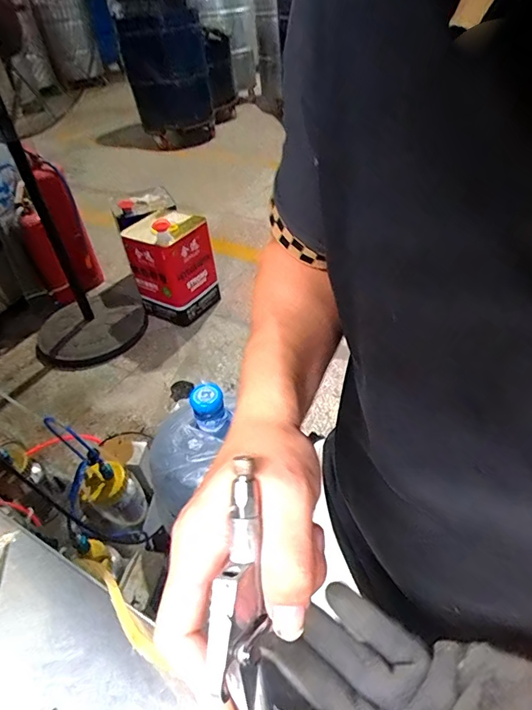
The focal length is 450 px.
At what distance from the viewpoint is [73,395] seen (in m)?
1.55

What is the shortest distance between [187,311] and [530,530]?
160.1cm

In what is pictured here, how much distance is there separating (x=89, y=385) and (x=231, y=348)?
1.735 feet

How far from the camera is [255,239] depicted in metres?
2.52

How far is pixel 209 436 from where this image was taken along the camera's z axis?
80.0cm

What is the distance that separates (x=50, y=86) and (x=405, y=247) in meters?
2.64

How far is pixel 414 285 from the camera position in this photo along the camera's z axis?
211 mm

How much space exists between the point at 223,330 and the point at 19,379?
78.7 cm

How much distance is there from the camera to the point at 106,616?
0.976ft

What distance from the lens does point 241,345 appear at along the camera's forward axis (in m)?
1.68

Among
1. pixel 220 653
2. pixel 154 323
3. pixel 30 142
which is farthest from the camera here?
pixel 154 323

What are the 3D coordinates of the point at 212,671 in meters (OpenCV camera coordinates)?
(-0.020, 0.116, 0.164)

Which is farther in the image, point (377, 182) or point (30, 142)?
point (30, 142)

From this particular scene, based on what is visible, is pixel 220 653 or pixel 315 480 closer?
pixel 220 653

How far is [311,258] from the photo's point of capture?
1.095 ft

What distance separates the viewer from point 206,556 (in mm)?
191

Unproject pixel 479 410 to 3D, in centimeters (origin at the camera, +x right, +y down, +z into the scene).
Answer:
(10.0, 2.6, 20.9)

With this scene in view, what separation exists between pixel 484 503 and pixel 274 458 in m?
0.12

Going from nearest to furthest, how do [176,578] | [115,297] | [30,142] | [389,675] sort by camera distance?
[176,578]
[389,675]
[30,142]
[115,297]

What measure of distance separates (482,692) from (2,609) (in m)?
0.30

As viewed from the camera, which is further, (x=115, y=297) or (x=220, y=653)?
(x=115, y=297)

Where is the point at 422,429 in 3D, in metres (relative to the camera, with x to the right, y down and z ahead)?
(0.085, 0.041, 0.243)

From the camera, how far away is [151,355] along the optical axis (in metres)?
1.66
